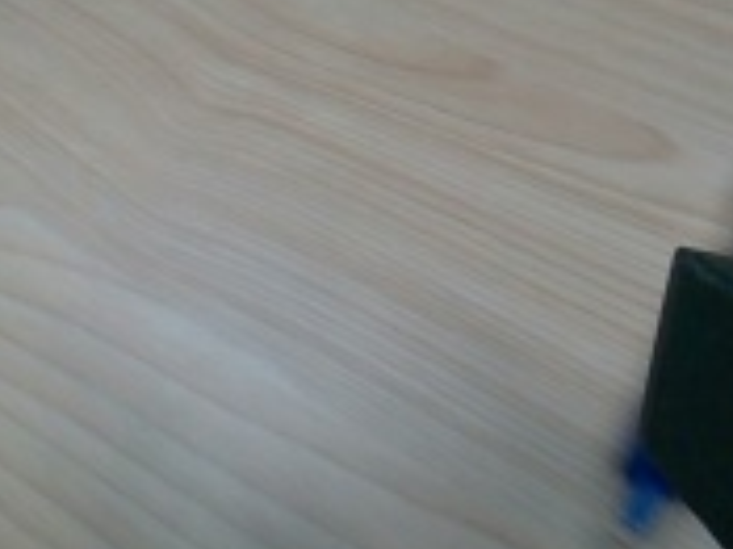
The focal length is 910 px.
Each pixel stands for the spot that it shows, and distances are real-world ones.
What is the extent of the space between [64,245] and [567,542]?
4.30 inches

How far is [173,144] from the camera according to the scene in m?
0.20

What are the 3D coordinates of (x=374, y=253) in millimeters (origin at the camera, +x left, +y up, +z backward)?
(-1, 4, -185)

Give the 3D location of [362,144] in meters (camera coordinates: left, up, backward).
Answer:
(0.002, 0.028, -0.202)

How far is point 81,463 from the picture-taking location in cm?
15.4

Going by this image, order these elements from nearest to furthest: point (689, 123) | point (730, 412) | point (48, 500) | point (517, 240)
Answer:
point (730, 412) → point (48, 500) → point (517, 240) → point (689, 123)

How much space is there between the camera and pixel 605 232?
192 mm

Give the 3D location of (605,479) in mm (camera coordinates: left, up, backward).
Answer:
(-39, -34, -161)

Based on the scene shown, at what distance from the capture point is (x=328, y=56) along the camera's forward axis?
21.8 cm

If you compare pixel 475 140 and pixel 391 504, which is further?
pixel 475 140

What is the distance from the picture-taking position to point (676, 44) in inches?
8.90

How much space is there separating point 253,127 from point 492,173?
5.3cm

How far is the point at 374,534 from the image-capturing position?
0.15m

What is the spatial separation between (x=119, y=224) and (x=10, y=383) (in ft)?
0.14

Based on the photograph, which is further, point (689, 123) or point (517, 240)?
point (689, 123)

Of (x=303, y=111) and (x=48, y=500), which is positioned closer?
(x=48, y=500)

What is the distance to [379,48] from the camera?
0.725ft

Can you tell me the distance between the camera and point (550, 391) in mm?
170

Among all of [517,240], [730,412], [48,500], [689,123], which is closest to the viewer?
[730,412]

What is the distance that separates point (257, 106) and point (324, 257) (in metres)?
0.04

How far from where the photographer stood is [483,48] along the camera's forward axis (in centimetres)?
22.3
